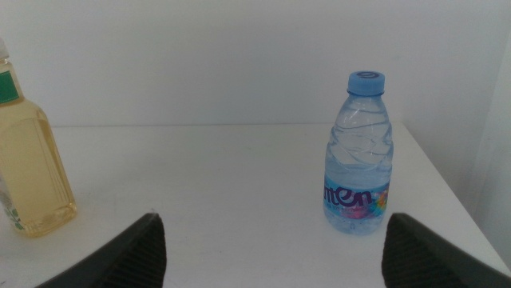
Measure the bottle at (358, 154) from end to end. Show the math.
Actual span ≈ 16.3 cm
Edges: (354, 233), (363, 71)
Span in the image = √((363 − 354)² + (233 − 71)²) = 162 px
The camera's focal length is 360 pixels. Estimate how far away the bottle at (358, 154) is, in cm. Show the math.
Depth = focal length × actual span ÷ span in the image = 360 × 16.3 ÷ 162 = 36.2 cm
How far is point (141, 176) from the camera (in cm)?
49.4
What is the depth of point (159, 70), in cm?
60.7
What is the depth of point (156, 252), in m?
0.11
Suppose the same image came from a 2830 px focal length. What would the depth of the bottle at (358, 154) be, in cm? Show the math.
Depth = focal length × actual span ÷ span in the image = 2830 × 16.3 ÷ 162 = 284.7 cm
